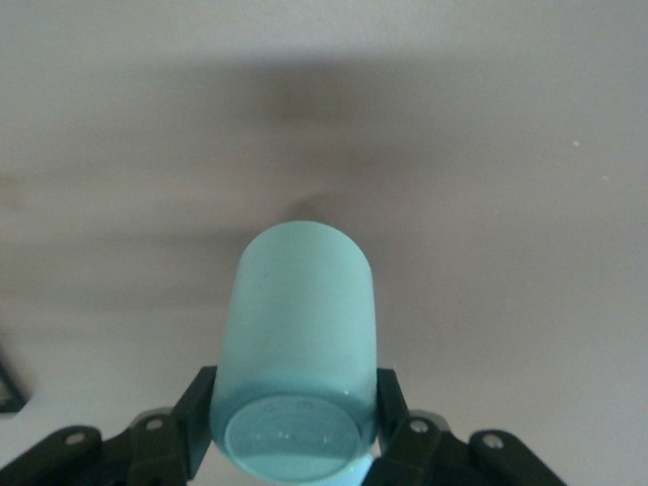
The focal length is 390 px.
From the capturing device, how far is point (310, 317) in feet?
0.436

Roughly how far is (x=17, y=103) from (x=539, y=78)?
29.2 cm

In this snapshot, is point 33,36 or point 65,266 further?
point 65,266

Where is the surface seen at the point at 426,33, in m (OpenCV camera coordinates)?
(0.052, -0.110, 0.203)

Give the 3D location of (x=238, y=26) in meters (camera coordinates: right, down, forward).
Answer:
(-0.046, -0.113, 0.201)

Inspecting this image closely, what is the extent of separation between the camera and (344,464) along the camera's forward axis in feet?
0.418

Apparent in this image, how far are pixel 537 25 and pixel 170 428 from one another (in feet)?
0.798

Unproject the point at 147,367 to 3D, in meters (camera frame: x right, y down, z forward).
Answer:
(-0.147, 0.100, 0.319)

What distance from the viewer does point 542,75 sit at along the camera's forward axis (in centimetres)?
21.2

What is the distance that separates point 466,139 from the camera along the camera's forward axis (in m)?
0.229

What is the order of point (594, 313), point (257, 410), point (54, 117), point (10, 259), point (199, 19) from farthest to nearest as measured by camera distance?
1. point (594, 313)
2. point (10, 259)
3. point (54, 117)
4. point (199, 19)
5. point (257, 410)

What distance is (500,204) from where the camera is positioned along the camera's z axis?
0.249 m

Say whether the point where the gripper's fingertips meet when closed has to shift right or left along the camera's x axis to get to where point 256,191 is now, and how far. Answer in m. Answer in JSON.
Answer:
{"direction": "left", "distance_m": 0.033}

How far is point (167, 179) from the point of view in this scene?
0.241 meters

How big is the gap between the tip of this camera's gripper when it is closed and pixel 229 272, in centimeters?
13.1

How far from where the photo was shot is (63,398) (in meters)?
0.338

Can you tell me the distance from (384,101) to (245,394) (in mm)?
171

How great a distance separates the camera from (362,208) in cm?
25.1

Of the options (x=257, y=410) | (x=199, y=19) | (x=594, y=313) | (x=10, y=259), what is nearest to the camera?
(x=257, y=410)

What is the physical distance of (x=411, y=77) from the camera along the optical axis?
0.213 metres

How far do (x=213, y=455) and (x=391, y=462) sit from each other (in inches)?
13.63

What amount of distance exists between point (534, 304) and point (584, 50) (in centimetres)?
17.0

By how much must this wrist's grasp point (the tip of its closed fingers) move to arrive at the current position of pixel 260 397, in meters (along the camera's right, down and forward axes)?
(-0.009, -0.015, -0.049)

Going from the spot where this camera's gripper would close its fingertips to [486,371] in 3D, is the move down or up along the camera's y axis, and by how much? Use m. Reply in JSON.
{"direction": "down", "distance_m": 0.045}

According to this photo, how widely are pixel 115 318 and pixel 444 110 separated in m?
0.272

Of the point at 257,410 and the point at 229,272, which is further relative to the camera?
the point at 229,272

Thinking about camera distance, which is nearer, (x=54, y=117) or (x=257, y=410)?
(x=257, y=410)
